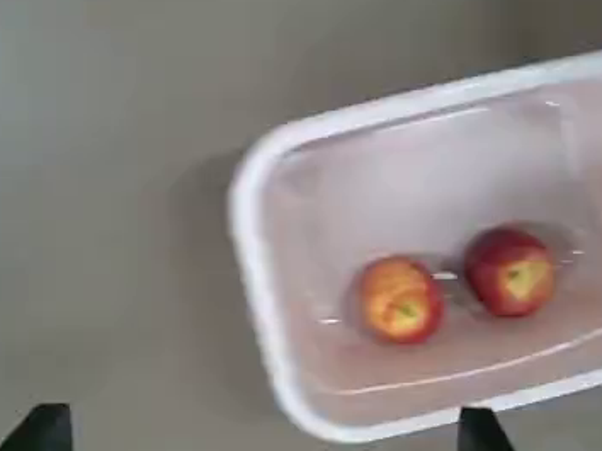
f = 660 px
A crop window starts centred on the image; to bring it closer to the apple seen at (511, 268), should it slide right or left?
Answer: right
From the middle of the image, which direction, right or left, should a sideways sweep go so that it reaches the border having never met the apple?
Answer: left
